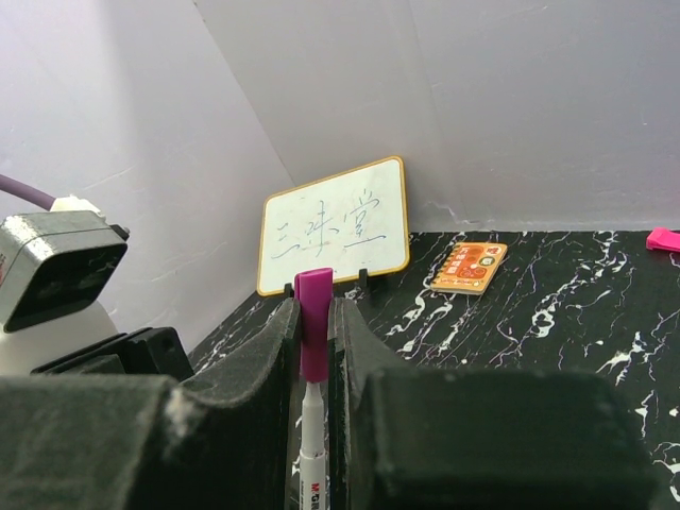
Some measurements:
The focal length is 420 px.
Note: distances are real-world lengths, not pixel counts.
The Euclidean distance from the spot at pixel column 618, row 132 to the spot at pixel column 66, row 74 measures 78.8 cm.
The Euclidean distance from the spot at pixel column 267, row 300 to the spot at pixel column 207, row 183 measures 25.5 cm.
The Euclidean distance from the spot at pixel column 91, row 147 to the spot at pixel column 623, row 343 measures 77.9 cm.
